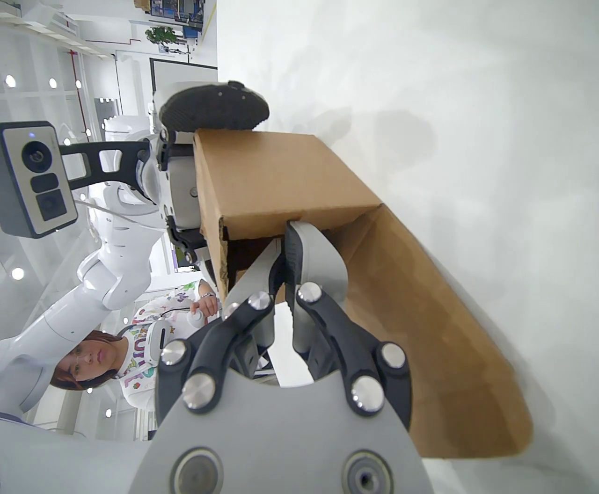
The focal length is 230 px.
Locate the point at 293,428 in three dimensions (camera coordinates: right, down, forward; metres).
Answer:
(-0.001, 0.046, 0.051)

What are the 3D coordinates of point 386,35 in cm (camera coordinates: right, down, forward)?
(4.0, -8.9, 9.4)

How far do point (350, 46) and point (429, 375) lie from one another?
16.7 centimetres

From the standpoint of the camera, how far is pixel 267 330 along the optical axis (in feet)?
0.280

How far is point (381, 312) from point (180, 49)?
4.992m

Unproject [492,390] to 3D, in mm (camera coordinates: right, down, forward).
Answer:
(67, 54, 70)

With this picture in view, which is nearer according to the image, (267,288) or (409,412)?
(409,412)

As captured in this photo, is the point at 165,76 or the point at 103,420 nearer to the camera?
the point at 165,76

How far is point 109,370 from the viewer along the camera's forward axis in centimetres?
68.8

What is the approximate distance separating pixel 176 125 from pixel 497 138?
0.149 meters

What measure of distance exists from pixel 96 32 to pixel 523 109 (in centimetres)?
608.0

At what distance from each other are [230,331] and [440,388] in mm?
89

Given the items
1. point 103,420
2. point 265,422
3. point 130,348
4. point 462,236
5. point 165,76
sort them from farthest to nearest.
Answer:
point 103,420 > point 165,76 > point 130,348 > point 462,236 > point 265,422

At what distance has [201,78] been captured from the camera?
1140 mm

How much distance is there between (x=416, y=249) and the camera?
0.309ft

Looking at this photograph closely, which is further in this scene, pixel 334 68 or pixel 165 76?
pixel 165 76

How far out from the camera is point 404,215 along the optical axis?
0.324ft

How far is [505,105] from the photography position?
0.060 meters

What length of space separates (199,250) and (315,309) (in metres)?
0.131

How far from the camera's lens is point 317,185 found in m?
0.116

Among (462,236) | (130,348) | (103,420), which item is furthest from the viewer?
(103,420)

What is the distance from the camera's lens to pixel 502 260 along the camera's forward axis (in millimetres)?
65

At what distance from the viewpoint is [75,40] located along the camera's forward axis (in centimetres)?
320.0
